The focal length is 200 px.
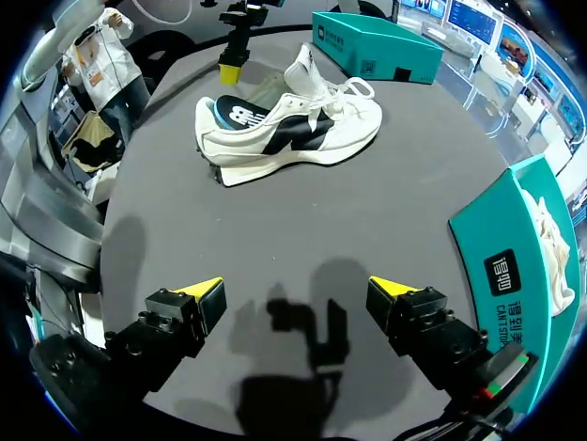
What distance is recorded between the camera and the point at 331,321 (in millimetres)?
206

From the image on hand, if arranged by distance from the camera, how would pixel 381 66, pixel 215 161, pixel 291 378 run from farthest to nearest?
pixel 381 66
pixel 215 161
pixel 291 378

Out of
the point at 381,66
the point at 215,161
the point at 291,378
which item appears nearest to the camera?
the point at 291,378

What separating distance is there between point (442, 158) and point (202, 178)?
0.433 m

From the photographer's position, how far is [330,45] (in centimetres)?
42.1

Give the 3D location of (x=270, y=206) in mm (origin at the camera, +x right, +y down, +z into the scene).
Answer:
(-30, -19, 268)

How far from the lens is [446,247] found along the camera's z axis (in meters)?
0.224

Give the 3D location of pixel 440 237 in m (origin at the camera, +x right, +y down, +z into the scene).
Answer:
(0.213, 0.028, 0.231)

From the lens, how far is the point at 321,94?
0.691 ft

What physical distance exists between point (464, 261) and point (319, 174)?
10.28 inches

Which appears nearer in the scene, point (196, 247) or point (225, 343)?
point (225, 343)

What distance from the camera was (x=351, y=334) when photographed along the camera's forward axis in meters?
0.197

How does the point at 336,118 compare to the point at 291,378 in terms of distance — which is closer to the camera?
the point at 291,378

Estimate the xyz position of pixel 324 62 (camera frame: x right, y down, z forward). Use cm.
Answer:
(9.0, -46.0, 44.4)

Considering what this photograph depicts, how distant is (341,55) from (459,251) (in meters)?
0.537

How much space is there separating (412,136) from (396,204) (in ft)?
0.549

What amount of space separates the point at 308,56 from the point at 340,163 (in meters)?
0.166

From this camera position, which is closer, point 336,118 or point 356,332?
point 356,332

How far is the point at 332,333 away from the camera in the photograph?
7.86 inches

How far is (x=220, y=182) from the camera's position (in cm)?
28.8

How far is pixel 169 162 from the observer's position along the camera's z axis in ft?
1.042

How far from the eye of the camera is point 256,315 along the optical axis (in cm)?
21.3

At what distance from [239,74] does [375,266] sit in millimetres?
285
